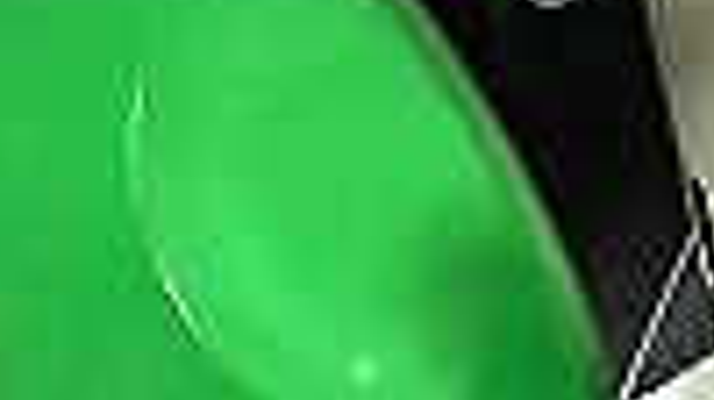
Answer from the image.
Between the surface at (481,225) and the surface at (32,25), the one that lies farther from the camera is the surface at (32,25).
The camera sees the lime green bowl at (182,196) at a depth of 17.4 centimeters.
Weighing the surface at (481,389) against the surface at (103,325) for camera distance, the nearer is the surface at (481,389).
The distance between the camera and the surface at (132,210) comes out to 17.9 centimeters.
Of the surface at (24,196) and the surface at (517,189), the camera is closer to the surface at (517,189).
